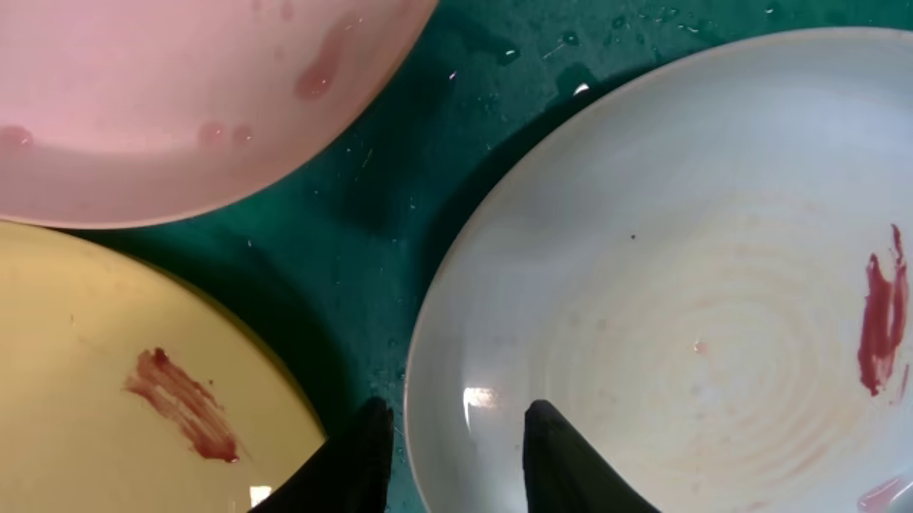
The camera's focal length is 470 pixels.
Q: how much to nudge the hand left or right for the yellow plate at pixel (x=111, y=449)
Tell me briefly.
A: 4.1 in to the left, more or less.
Q: I need to line up with the white plate at pixel (x=658, y=278). How far sideways? Tell me briefly.
A: Just about 2.2 in to the right.
Q: What forward distance along the gripper's axis separates the fingertips from the white plate at pixel (x=658, y=278)? Tell me briefly.
A: About 1.7 in, forward only.
